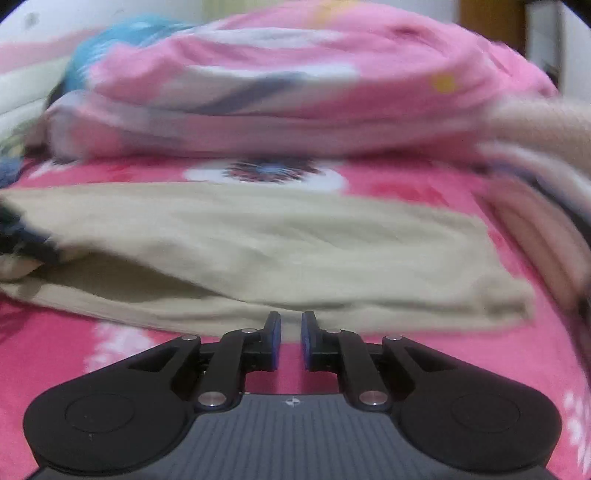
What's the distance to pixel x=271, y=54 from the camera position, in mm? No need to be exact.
Close to 397 mm.
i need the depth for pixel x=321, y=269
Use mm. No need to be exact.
Its depth is about 185 mm.
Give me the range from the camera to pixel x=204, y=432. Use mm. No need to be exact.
Looks like 46 mm.
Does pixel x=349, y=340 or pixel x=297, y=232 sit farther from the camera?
Pixel x=297, y=232 is farther.
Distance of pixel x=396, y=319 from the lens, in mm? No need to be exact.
I'd estimate 153 mm.
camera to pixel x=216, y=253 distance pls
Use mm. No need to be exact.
Maybe 188 mm.
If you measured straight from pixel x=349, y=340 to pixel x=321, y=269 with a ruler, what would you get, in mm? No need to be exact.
It comes to 96 mm.
